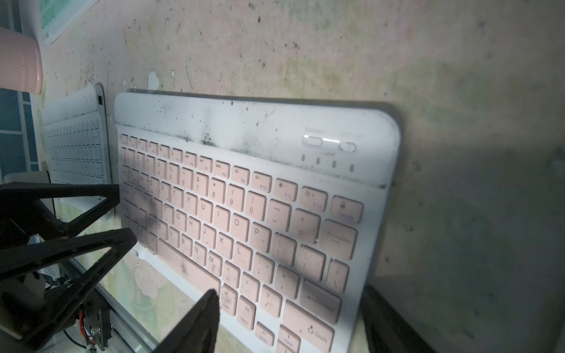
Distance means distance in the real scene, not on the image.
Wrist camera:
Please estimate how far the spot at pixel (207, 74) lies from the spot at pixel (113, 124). 16.1 centimetres
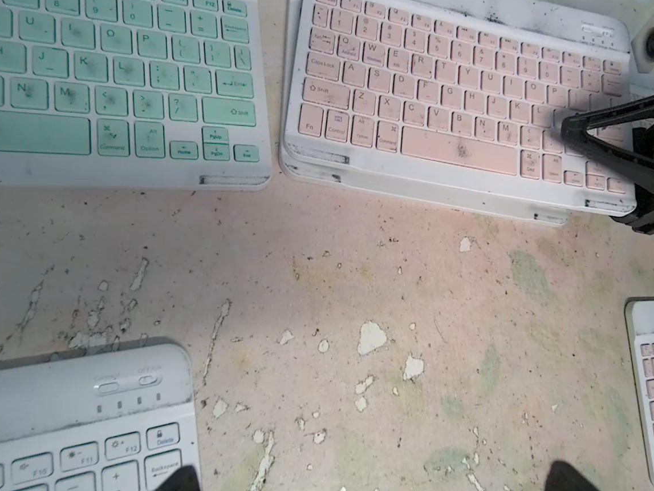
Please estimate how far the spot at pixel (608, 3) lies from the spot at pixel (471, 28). 24.3 centimetres
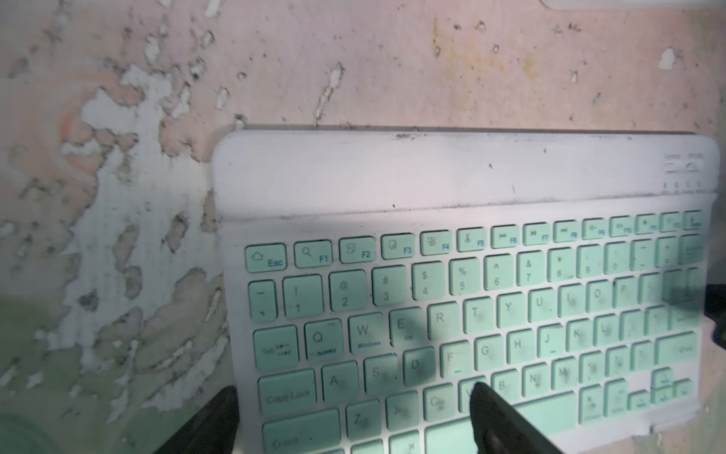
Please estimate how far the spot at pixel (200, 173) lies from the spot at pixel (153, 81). 2.9 centimetres
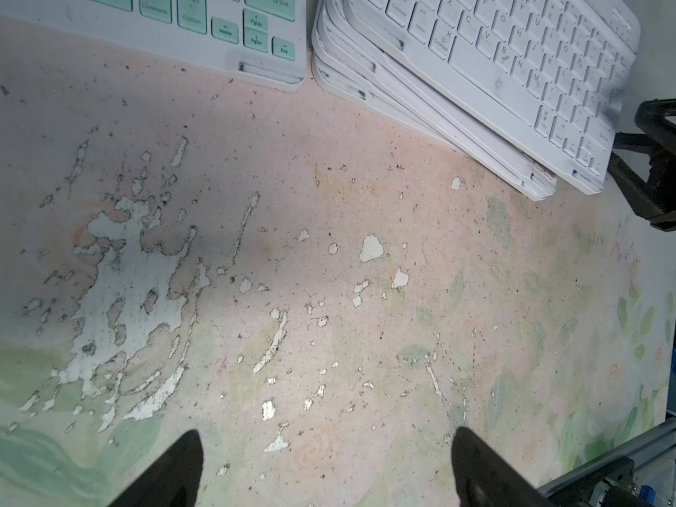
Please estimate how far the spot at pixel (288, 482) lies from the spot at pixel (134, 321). 14.0 centimetres
